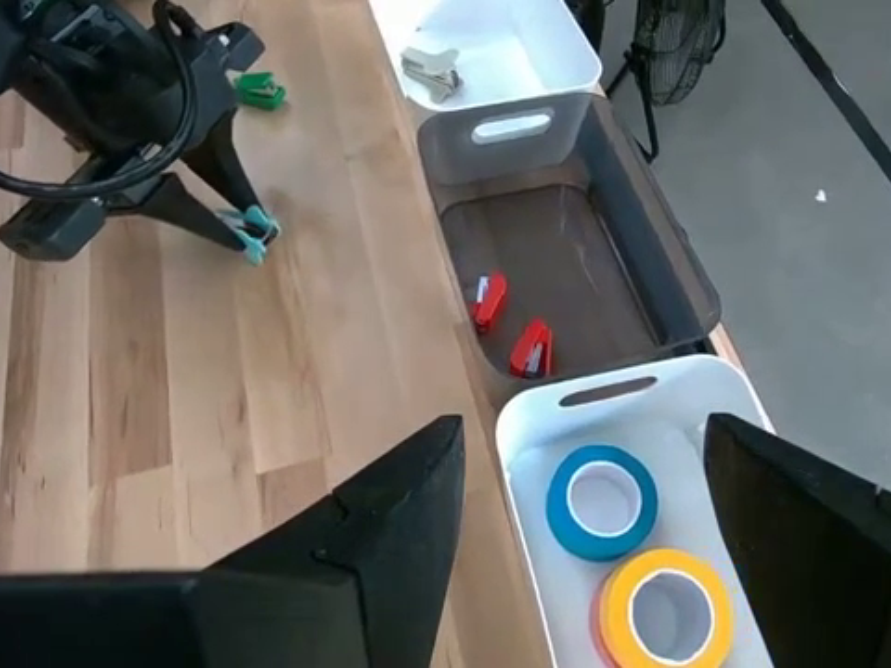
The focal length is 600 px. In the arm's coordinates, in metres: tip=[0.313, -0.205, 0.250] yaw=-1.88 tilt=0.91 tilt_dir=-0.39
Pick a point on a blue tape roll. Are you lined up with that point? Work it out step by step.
Blue tape roll: pixel (602, 501)
Spot straight below the gripper: (506, 607)
Offset right in the picture: about 0.052 m
Offset up in the picture: about 0.055 m
Picture right, in the arm's axes = (cos(yaw), sin(yaw)) = (cos(-1.88), sin(-1.88)) = (-0.304, -0.953)
Picture up, in the arm's axes = (-sin(yaw), cos(yaw)) = (0.953, -0.304)
Move = offset right * picture right + offset up * picture up = 0.052 * (-0.304, -0.953) + 0.055 * (0.953, -0.304) = (0.037, -0.066) m
Goal = tip + move = (0.313, -0.205) + (0.037, -0.066) = (0.350, -0.271) m
Distance to move = sqrt(0.037^2 + (-0.066)^2) = 0.076 m
Lined up (within 0.02 m)? 0.076 >= 0.02, so no
